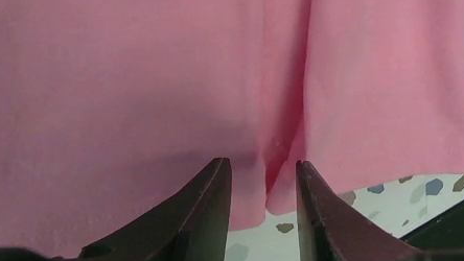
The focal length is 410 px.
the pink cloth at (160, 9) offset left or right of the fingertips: left 0.035 m
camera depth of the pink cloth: 0.141 m
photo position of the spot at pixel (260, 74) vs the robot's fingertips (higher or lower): higher
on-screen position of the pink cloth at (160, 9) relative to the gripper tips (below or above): above
